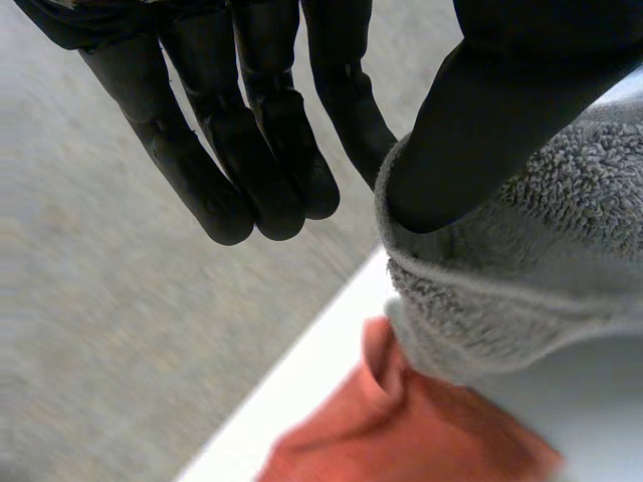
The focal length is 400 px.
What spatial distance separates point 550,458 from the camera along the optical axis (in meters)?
0.264

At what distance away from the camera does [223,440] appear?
0.620 m

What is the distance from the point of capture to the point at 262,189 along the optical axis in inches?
4.82

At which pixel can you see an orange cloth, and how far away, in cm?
(402, 437), 33.0 cm

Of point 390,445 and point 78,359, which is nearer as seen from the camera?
point 390,445

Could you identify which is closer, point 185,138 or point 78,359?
point 185,138

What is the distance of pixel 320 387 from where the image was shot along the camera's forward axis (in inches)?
21.76

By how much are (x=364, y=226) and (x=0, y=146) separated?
569 mm

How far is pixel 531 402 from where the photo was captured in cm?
30.2

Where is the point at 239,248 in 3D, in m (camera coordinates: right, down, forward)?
(-0.139, 0.007, 0.662)

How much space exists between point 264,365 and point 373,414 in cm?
36.8

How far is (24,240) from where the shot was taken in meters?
0.554

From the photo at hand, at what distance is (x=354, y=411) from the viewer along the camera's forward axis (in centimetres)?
35.8

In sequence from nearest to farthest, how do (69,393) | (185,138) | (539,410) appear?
1. (185,138)
2. (539,410)
3. (69,393)

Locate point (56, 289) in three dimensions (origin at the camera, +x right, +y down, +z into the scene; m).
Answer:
(-0.388, 0.066, 0.571)

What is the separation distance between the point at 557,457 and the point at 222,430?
1.732 feet

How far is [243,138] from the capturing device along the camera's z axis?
0.124 m

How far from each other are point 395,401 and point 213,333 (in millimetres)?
393
